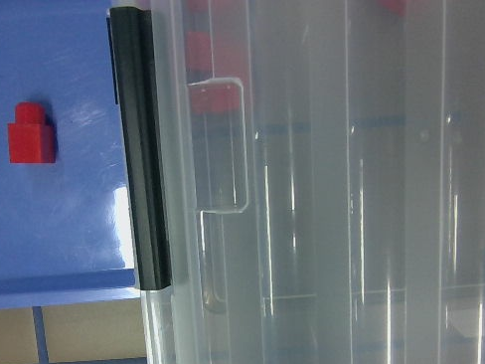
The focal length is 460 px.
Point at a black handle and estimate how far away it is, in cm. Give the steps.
Pixel: (129, 24)
Edge pixels: (125, 149), (159, 147)
Span in the image = √((159 - 125)² + (149 - 147)²) = 34 px
Actual span ≈ 2.1 cm
Depth = focal length × actual span / span in the image = 460 × 2.1 / 34 = 28.4 cm
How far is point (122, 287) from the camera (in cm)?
45.8
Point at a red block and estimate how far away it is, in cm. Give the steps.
Pixel: (30, 134)
Edge pixels: (31, 102), (31, 163)
Span in the image = 163 - 102 = 61 px
Actual span ≈ 5.9 cm
Depth = focal length × actual span / span in the image = 460 × 5.9 / 61 = 44.5 cm
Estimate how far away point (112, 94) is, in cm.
44.9
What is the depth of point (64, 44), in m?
0.441
